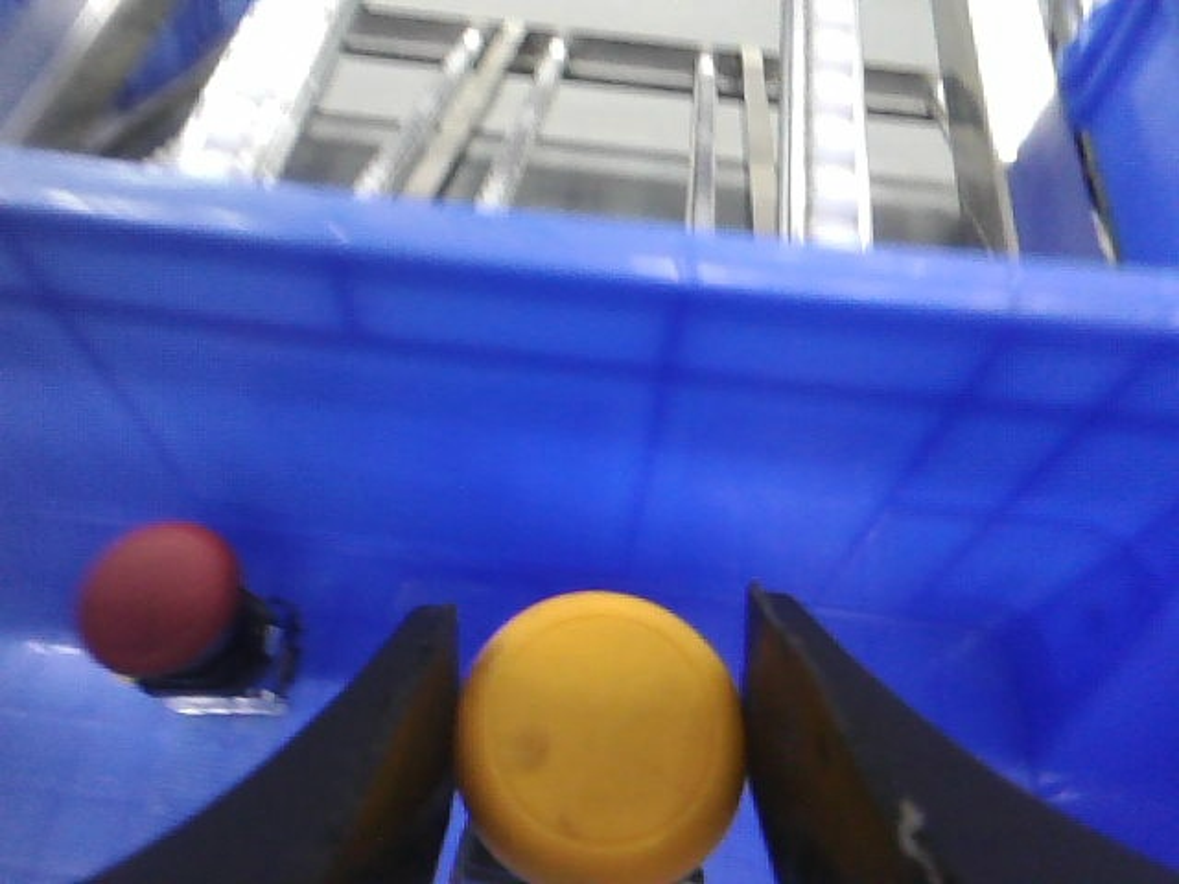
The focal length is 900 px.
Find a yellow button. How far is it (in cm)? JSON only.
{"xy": [603, 735], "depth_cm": 10.4}
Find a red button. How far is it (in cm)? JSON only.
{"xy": [159, 597], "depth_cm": 21.9}
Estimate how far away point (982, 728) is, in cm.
27.9
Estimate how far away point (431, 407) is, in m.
0.22
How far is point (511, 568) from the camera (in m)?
0.29
